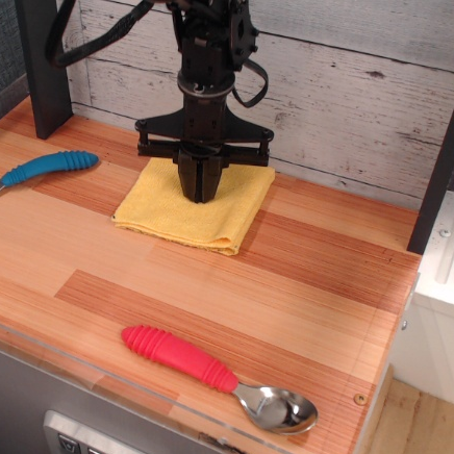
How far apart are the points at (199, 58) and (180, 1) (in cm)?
6.6
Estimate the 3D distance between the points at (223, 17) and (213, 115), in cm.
8.1
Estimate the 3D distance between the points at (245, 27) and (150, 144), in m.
0.121
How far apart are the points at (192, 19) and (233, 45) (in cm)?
4.7
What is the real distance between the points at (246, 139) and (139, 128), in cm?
8.0
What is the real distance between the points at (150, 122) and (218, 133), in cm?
5.4
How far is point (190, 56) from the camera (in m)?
0.417
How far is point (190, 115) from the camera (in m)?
0.450
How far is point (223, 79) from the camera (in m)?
0.428
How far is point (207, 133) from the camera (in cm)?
46.2
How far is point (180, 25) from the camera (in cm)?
41.4
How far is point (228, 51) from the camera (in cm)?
41.5
